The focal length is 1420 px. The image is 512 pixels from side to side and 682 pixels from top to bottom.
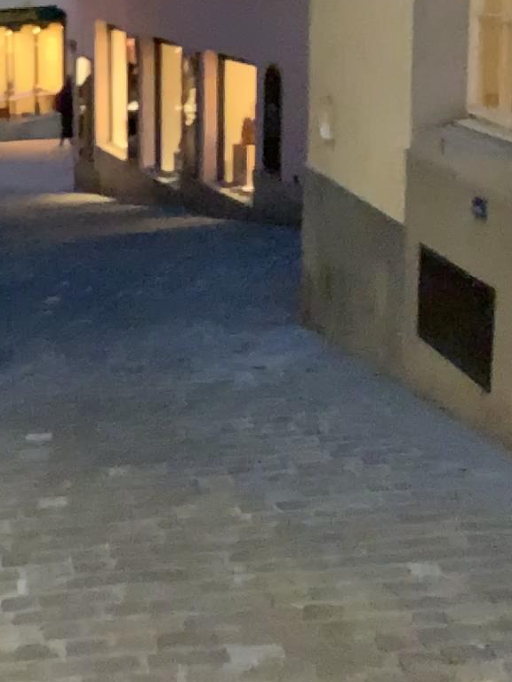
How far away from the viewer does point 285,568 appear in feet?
12.8

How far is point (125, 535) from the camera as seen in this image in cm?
420

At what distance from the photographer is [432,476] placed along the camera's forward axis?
477 centimetres

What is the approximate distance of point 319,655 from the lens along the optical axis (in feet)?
11.0
